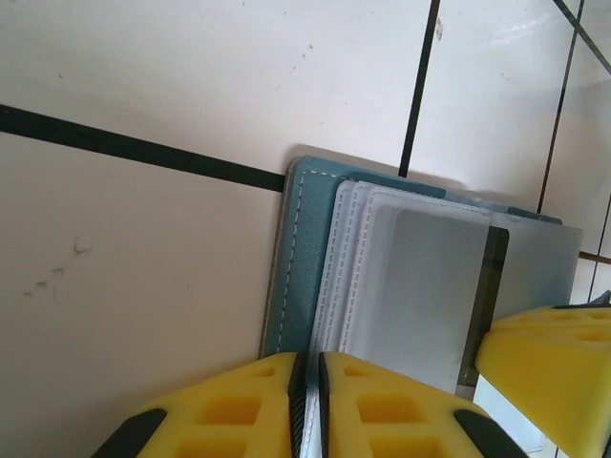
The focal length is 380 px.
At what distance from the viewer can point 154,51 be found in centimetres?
6.7

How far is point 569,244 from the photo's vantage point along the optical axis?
163 mm

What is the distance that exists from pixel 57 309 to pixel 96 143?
2.9 cm

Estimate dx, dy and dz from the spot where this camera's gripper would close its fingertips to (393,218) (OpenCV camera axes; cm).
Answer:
(2.2, -3.8, 0.3)

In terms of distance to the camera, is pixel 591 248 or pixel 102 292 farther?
pixel 591 248

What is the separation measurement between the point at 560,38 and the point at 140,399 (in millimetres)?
204

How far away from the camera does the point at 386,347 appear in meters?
0.103

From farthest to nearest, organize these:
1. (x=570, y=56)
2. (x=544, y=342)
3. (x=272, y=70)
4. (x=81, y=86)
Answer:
(x=570, y=56)
(x=544, y=342)
(x=272, y=70)
(x=81, y=86)

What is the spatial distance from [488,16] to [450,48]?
0.025 meters

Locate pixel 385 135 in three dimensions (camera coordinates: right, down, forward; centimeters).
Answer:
(2.3, -2.7, 10.5)

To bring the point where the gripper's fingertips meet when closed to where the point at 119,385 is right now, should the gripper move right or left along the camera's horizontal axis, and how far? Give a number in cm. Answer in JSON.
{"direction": "left", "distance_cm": 3.6}

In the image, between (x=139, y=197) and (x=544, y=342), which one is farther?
(x=544, y=342)

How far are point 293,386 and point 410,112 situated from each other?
82 millimetres

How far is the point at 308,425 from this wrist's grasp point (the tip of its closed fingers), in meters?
0.015

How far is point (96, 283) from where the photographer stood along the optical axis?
0.067 meters

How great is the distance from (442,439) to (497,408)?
108 millimetres

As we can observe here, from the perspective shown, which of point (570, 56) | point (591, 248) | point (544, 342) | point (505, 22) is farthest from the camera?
point (591, 248)

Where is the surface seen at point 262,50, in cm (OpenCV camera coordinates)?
(-0.9, -3.8, 7.9)

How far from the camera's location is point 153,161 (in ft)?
0.228

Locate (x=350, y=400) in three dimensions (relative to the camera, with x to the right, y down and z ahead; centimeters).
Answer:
(0.8, 3.0, 6.7)

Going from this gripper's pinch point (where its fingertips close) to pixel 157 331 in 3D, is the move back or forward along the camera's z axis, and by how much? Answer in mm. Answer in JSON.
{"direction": "back", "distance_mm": 19}

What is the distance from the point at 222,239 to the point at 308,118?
35mm

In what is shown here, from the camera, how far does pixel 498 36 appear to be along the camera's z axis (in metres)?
0.132

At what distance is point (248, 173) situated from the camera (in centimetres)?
8.2

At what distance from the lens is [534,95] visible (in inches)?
6.06

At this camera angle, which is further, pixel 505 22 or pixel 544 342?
pixel 505 22

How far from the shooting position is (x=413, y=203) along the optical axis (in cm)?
10.1
